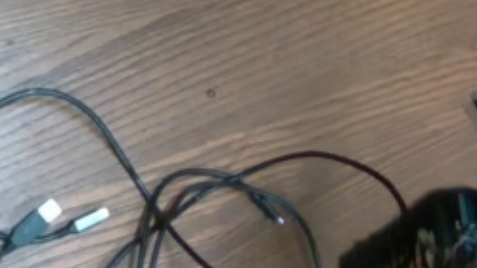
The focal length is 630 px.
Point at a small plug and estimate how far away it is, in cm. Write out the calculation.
Position in the image: (33, 226)
Edge pixels: (12, 245), (57, 201)
Size in the image = sqrt((57 - 12)**2 + (245 - 201)**2) = 63 px
True size ~ 4.5 cm
Depth = focal length * true size / size in the image = 630 * 4.5 / 63 = 45.0 cm
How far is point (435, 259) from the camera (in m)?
0.29
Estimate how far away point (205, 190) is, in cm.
52.6
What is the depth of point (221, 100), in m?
0.56
